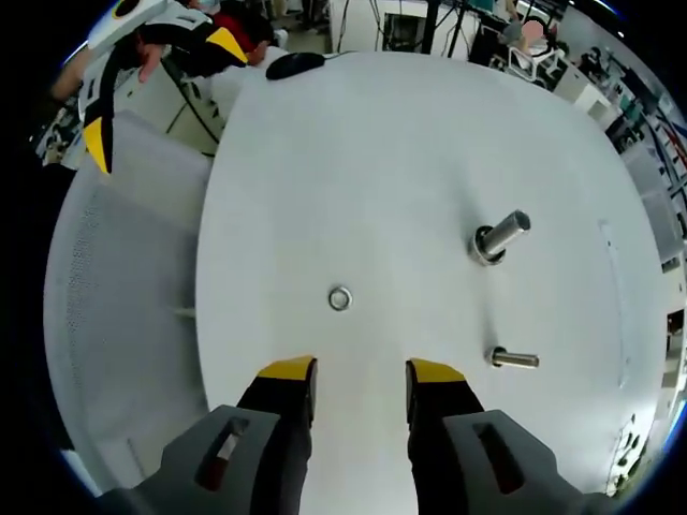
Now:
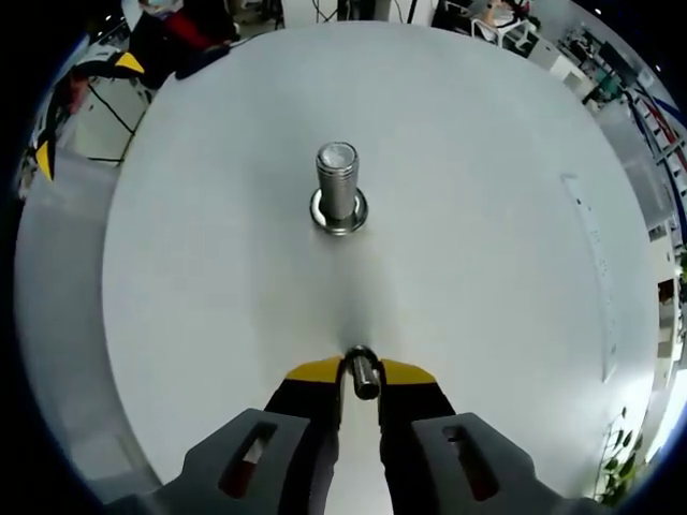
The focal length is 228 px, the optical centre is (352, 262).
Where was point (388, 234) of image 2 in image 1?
[509, 266]
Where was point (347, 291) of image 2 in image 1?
[488, 305]
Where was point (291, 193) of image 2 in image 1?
[447, 227]
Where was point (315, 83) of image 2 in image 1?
[435, 124]
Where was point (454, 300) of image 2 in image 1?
[541, 314]
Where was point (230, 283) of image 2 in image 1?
[403, 296]
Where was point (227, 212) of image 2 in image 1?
[392, 233]
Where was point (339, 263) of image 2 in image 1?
[483, 285]
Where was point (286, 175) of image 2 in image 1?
[439, 210]
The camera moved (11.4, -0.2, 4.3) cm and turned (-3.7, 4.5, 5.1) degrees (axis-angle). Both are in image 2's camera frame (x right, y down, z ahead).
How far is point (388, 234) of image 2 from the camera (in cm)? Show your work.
Match in image 1: (509, 266)
Lens distortion: too large to triangulate
Estimated depth: about 15.5 cm
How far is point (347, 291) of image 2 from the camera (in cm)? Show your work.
Match in image 1: (488, 305)
Lens distortion: too large to triangulate
Estimated depth: about 14.5 cm
